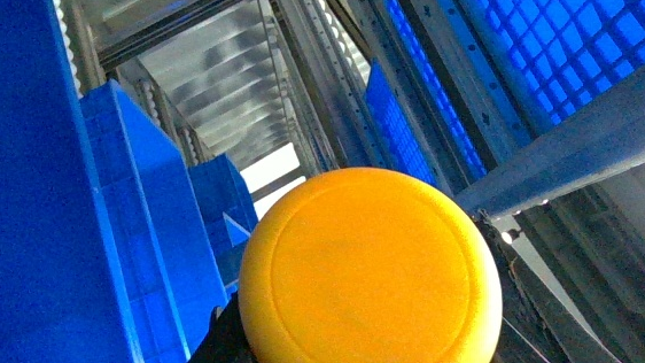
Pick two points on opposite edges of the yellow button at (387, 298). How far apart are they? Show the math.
Actual size ≈ 3.8 cm
Endpoints: (239, 298), (502, 298)
Size in the image = 502 − 239 = 263 px
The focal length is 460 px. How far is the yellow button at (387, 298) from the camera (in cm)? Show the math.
Depth = focal length × actual size / size in the image = 460 × 3.8 / 263 = 6.6 cm
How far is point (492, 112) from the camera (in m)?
0.360
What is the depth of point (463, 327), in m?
0.063
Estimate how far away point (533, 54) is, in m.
0.344
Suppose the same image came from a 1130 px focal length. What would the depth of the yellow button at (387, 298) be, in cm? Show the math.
Depth = focal length × actual size / size in the image = 1130 × 3.8 / 263 = 16.3 cm
